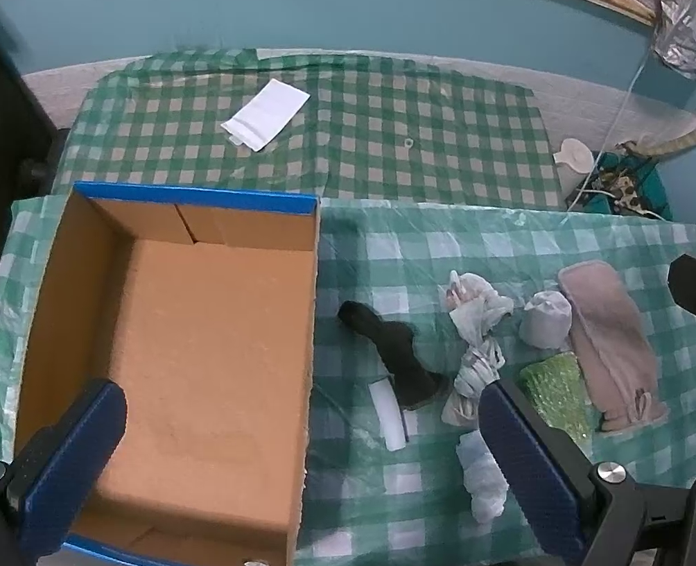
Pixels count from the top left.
Question: Would the surface at 535,388 be more than 0.3 metres from the camera in this shot? Answer yes or no.
Answer: Yes

Question: Find the distance between the green sponge cloth at pixel 557,394 and the camera.
Answer: Looks like 0.392 metres.

Question: Tell me the distance from the camera to the white paper at pixel 265,113.
Answer: Somewhere near 0.881 metres.

Question: What's the 3D distance the green checked table at pixel 511,248 to the beige cloth at pixel 612,345?
Answer: They're about 0.161 metres apart.

Question: Give me the range from the camera to the beige cloth at pixel 612,345.
Answer: Its depth is about 0.398 metres.

Question: Please estimate how far the black sock at pixel 390,345 lies from the green sponge cloth at pixel 557,394.
Answer: They're about 0.189 metres apart.

Question: Say whether the black sock at pixel 390,345 is located less than 0.8 metres from the camera that shot this. Answer yes or no.
Answer: Yes

